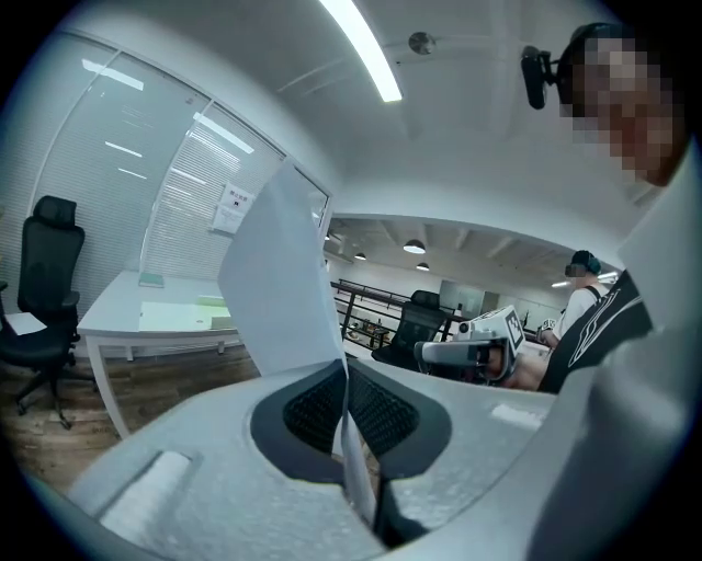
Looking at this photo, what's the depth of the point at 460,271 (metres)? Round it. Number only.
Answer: 5.2
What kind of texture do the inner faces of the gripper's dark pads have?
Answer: A bumpy, grid-like texture
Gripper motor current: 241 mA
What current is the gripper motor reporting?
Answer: The gripper motor is reporting a current of 241 mA.
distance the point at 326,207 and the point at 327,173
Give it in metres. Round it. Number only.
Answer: 0.6
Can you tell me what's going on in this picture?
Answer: A gripper holds a sheet of white paper between its dark jaws in an office with a white table, black chairs and people wearing headgear.
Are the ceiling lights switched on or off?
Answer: Switched on
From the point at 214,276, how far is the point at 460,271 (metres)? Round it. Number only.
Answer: 6.5
